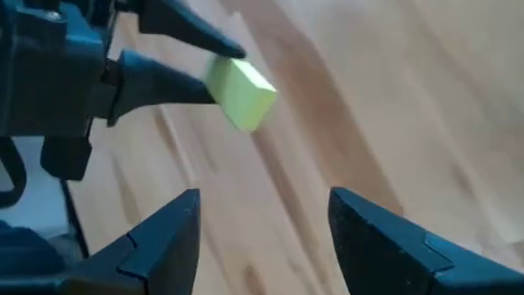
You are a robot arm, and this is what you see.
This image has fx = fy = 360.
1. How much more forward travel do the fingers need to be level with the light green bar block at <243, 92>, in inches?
4.6 in
